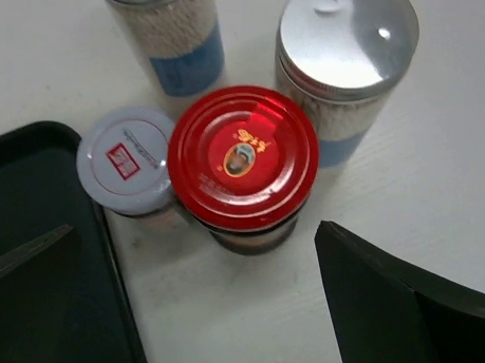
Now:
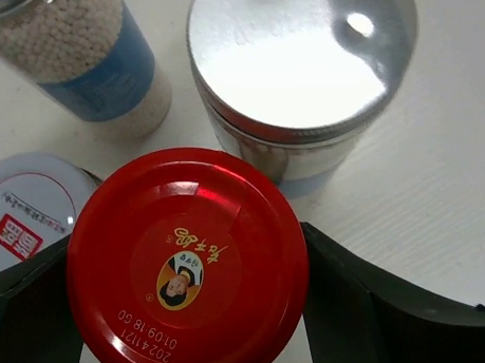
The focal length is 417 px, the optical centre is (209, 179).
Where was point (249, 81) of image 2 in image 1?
[314, 58]
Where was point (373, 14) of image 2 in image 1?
[393, 27]
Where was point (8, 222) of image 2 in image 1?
[120, 148]
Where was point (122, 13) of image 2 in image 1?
[215, 19]
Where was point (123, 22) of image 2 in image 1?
[214, 26]
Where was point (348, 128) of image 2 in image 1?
[370, 93]
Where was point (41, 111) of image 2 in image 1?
[122, 89]
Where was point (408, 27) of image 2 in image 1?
[412, 38]
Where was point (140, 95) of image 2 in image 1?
[211, 80]
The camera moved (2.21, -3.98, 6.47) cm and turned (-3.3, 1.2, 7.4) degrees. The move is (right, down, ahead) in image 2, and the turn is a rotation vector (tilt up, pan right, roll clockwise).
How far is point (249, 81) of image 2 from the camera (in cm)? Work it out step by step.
Same point in image 1: (314, 58)
Lens distortion: small
Corrected for the turn = (314, 58) rotated by (3.3, -1.2, -7.4) degrees = (289, 20)
Disparity in y = 20 - 81 = -61 px
Pixels from centre = 20 - 179 = -159 px
Depth = (focal length * move down - pixels from centre * move ahead) / disparity = (417 * (-3.98) - (-159) * 6.47) / (-61) = (-1659.66 - (-1028.73)) / (-61) = -630.93 / (-61) = 10.3 cm
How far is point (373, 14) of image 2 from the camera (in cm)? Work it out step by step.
Same point in image 1: (393, 27)
Lens distortion: small
Corrected for the turn = (393, 27) rotated by (3.3, -1.2, -7.4) degrees = (364, -22)
Disparity in y = -22 - 14 = -36 px
Pixels from centre = -22 - 179 = -201 px
Depth = (focal length * move down - pixels from centre * move ahead) / disparity = (417 * (-3.98) - (-201) * 6.47) / (-36) = (-1659.66 - (-1300.47)) / (-36) = -359.19 / (-36) = 10.0 cm
